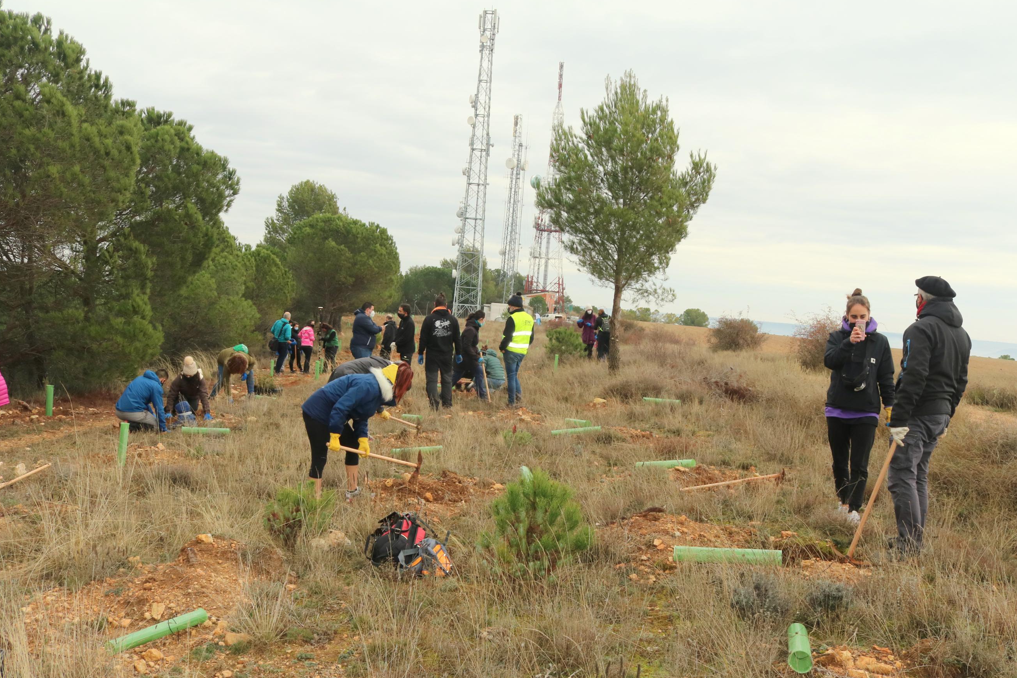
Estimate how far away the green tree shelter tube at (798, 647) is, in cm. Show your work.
Edge pixels: (800, 623), (799, 673)
Real span ≈ 23.0 cm
Span in pixels = √((800 - 799)² + (673 - 623)²) = 50 px
Focal length ≈ 700 px
Distance = focal length · real span / span in pixels = 700 · 23.0 / 50 = 322.0 cm
